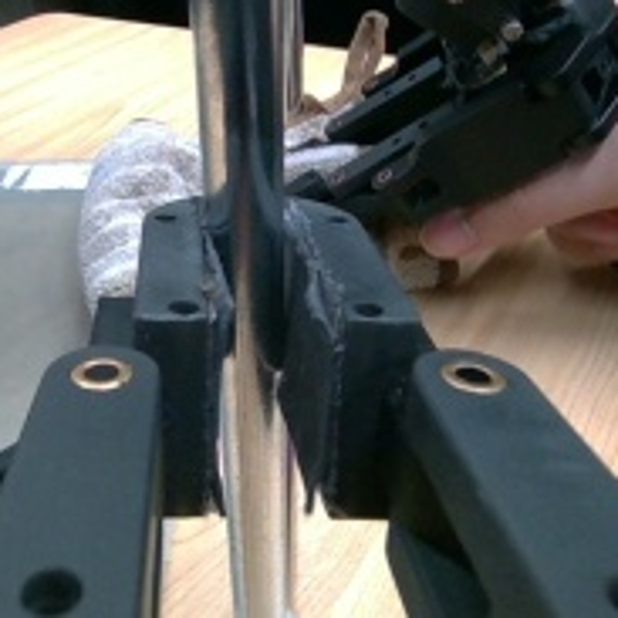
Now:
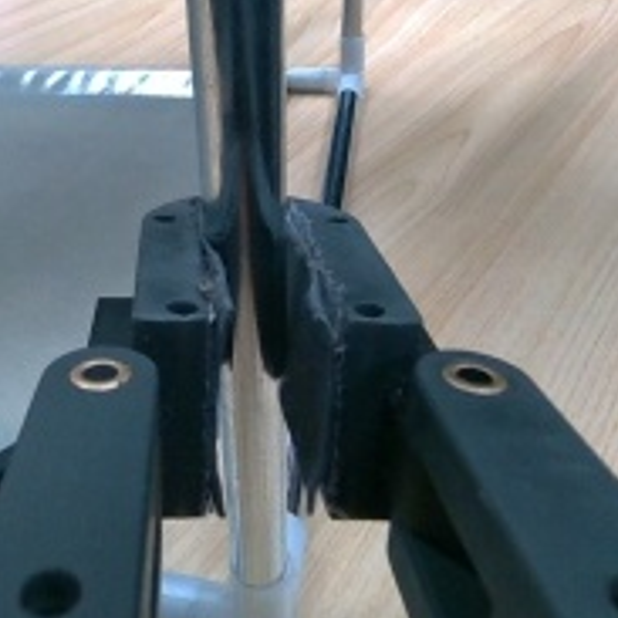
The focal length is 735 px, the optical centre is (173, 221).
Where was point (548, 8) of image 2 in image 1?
hidden
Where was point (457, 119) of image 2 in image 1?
hidden
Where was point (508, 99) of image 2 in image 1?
hidden
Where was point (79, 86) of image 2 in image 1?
[41, 194]
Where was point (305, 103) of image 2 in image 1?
hidden
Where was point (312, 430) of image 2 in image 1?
on the gripper
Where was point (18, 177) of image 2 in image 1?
out of view
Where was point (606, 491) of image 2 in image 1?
on the gripper
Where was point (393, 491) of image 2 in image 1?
on the gripper
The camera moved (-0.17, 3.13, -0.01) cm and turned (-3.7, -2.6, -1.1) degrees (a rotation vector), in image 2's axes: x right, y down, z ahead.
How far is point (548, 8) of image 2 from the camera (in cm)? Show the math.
Match in image 1: hidden, so can't triangulate
Depth ≈ 42.7 cm
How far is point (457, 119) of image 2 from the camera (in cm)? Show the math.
Match in image 1: hidden, so can't triangulate
Depth ≈ 32.2 cm
